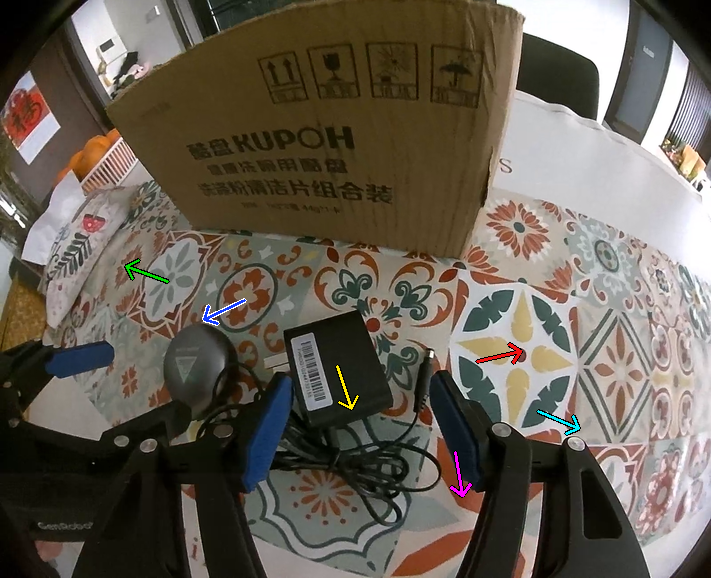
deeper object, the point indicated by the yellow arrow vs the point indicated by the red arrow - the point indicated by the red arrow
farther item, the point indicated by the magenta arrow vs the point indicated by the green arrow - the point indicated by the green arrow
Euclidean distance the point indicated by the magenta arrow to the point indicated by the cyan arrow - 83mm
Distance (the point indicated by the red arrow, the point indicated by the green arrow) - 370mm
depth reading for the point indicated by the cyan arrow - 114mm
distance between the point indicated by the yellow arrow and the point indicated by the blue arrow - 132mm
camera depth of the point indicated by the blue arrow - 177mm
